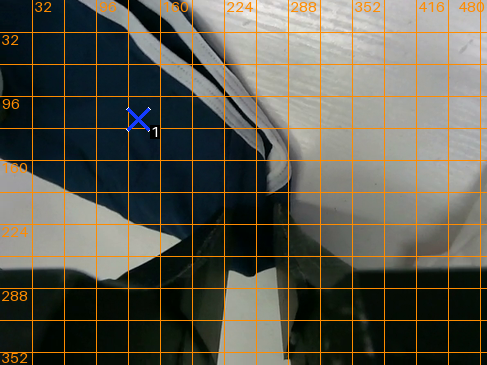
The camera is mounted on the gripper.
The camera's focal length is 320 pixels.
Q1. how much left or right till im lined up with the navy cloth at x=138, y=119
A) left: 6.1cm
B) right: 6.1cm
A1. A)

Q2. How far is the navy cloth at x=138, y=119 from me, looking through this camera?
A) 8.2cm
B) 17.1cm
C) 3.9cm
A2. B)

